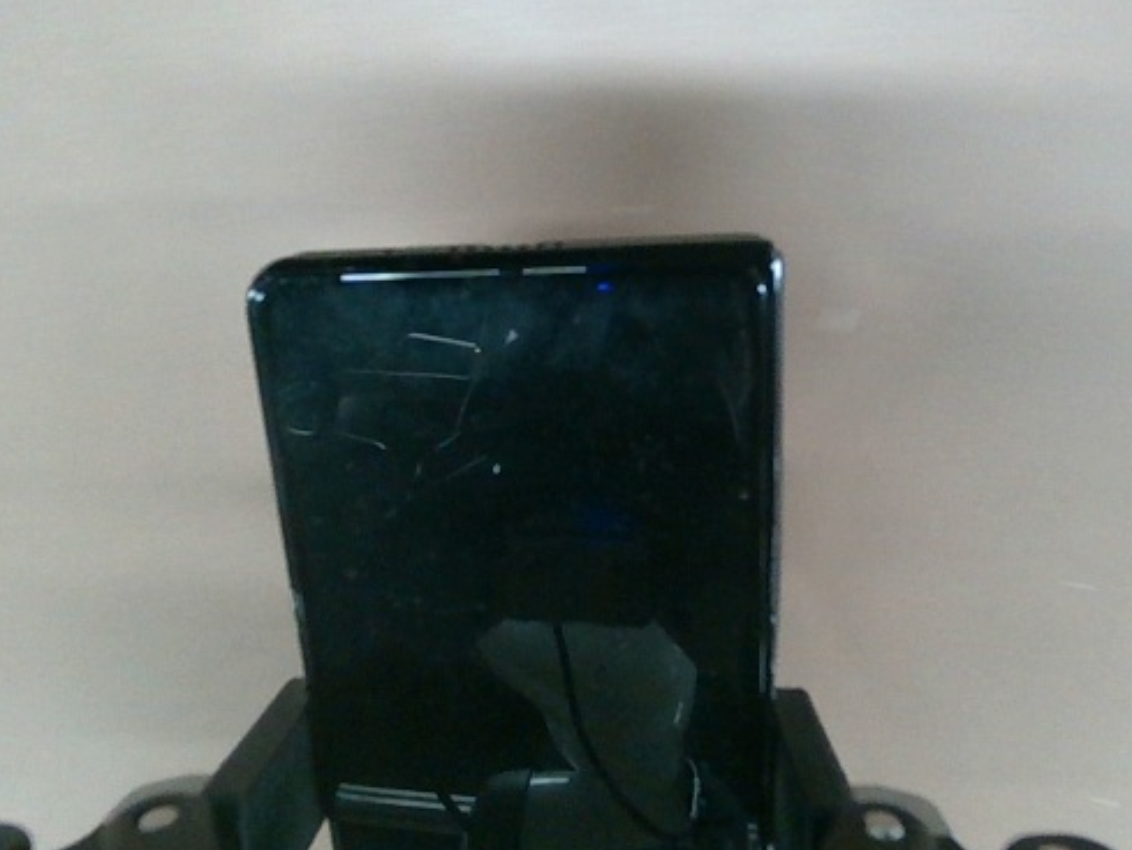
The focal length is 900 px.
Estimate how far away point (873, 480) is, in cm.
23.3
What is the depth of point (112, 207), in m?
0.217
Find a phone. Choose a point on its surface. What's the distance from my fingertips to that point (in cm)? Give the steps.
Where the fingertips would meet: pixel (555, 719), depth ≈ 16.4 cm
Phone: pixel (524, 436), depth ≈ 12.0 cm
Forward = object depth − fingertip depth = 12.0 − 16.4 = -4.4 cm
Right of the fingertips ≈ -0.1 cm
Down from the fingertips ≈ -5.4 cm
Distance = √(forward² + right² + down²) = √((-4.4)² + (-0.1)² + (-5.4)²) = 7.0 cm
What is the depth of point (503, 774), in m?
0.133
